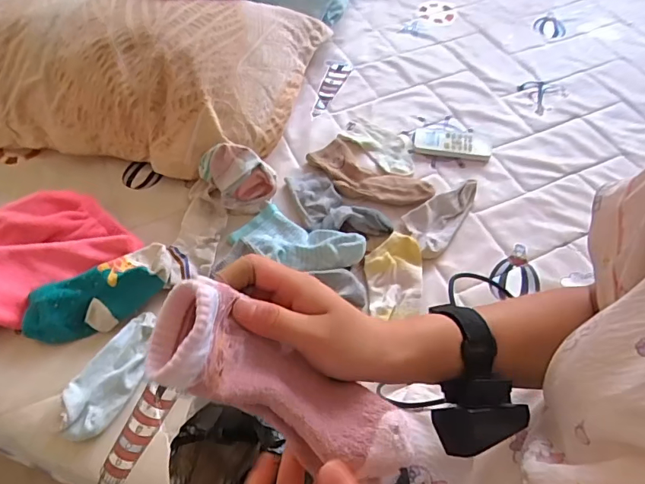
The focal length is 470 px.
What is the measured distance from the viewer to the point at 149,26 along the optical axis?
2.406 feet

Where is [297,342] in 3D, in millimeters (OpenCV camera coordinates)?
(-16, 60, 280)

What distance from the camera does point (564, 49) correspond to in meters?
1.02

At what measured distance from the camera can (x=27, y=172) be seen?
0.78 m

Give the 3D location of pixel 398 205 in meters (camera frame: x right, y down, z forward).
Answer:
(0.119, -0.057, 0.746)

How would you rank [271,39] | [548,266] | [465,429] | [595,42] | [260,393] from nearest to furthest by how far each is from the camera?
[260,393] → [465,429] → [548,266] → [271,39] → [595,42]

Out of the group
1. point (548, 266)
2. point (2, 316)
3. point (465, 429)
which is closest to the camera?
point (465, 429)

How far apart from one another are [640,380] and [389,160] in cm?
61.1

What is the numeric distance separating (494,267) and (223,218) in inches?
16.21

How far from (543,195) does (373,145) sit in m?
0.29

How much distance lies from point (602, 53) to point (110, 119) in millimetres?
990

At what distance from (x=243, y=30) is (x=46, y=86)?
1.097 feet

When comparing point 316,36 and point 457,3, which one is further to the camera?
point 457,3

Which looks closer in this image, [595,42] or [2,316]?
[2,316]

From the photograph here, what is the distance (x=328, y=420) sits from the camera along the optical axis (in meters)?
0.28

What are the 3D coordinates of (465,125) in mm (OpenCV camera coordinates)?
(257, -209, 860)

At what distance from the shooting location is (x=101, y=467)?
1.707 feet

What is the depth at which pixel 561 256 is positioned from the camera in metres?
0.71

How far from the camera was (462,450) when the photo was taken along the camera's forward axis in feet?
1.01

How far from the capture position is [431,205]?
73.1cm

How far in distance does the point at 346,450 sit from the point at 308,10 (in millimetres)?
898

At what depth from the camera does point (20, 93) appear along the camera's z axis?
74.1 centimetres

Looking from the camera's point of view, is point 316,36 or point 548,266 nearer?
point 548,266
